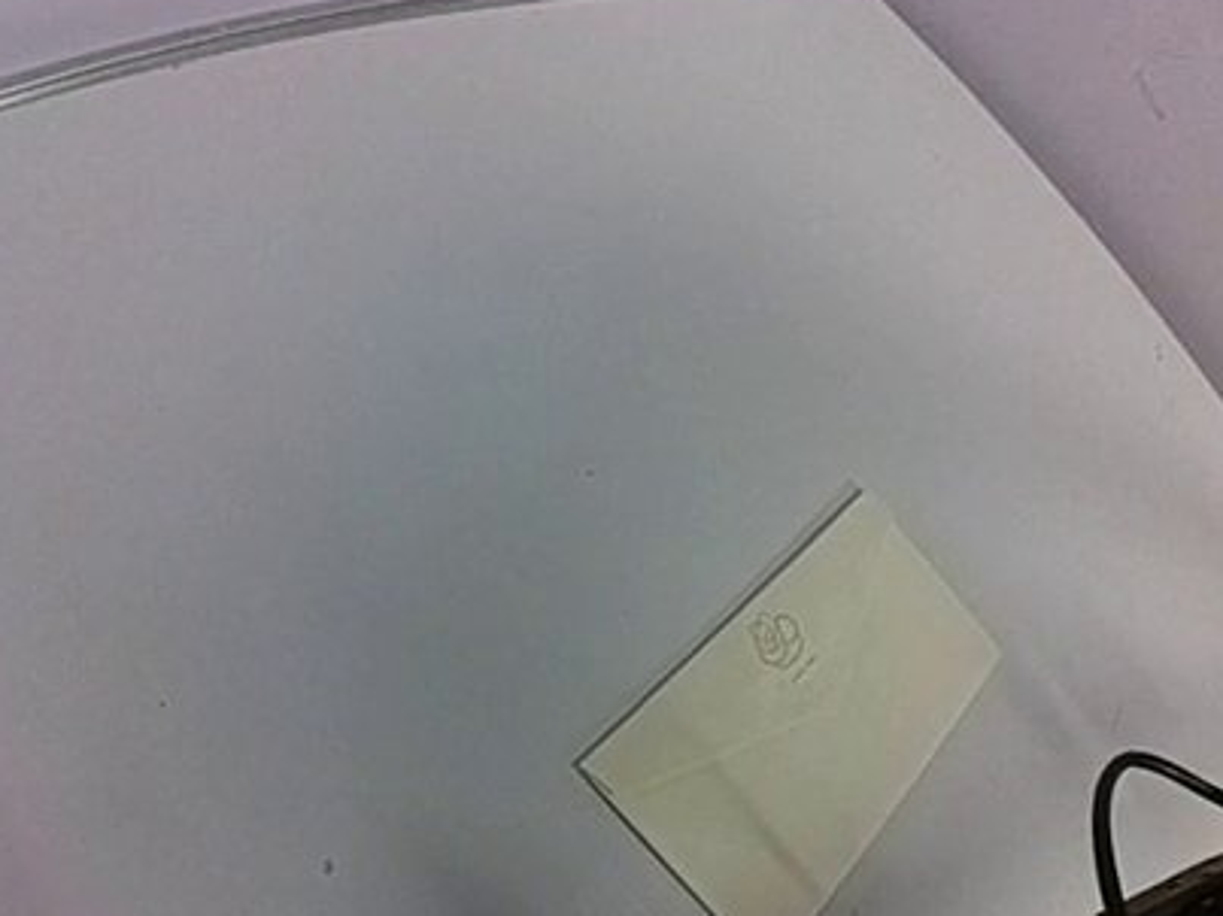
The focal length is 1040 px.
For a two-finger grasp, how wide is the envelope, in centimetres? It measures about 11 cm.
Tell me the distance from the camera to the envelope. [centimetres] Its depth is about 42 cm.
